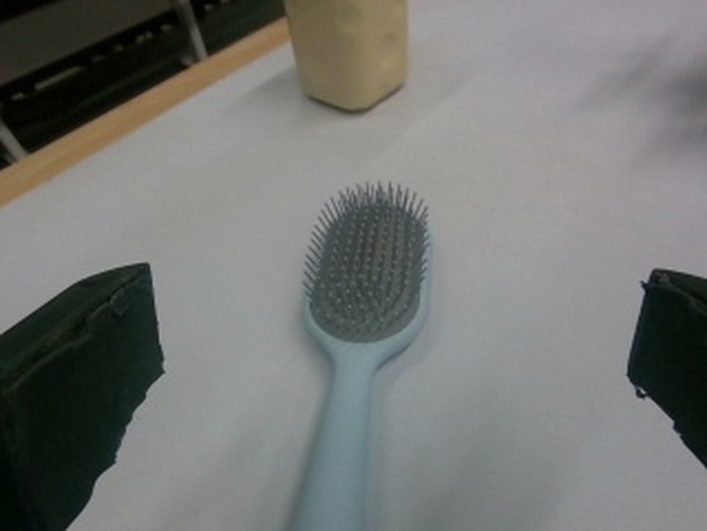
Checking: how far is point (661, 129) from my camera right now? about 0.375 m
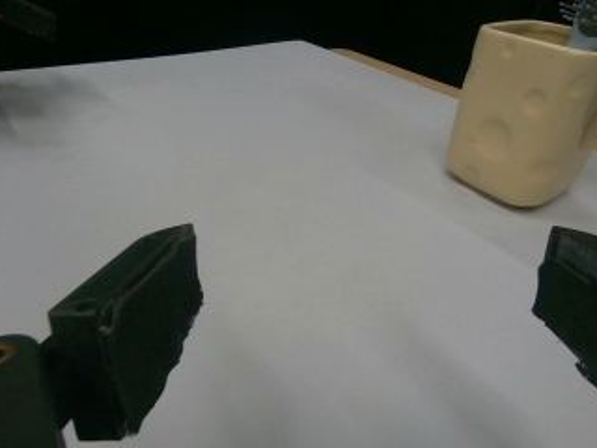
Checking: how far is point (461, 314) from my camera right now? about 0.204 m
